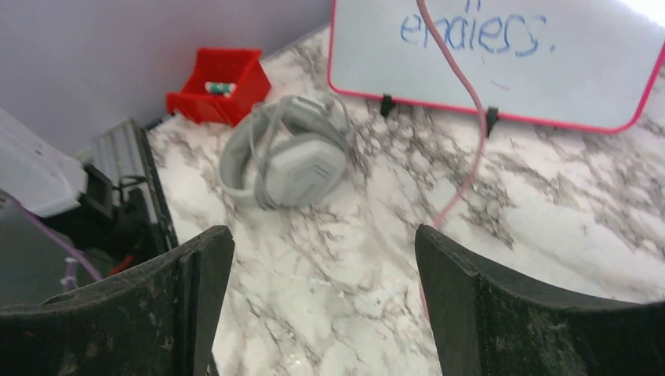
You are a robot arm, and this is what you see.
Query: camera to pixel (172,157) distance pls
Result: 61.8 centimetres
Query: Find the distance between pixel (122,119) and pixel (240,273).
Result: 45.6 centimetres
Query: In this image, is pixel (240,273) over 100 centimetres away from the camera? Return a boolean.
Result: false
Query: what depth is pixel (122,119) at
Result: 68.9 centimetres
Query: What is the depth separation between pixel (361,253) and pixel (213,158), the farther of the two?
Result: 15.0 centimetres
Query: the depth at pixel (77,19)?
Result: 53.7 centimetres
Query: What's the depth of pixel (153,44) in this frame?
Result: 61.3 centimetres
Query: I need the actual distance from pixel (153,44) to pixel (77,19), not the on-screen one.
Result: 11.2 centimetres
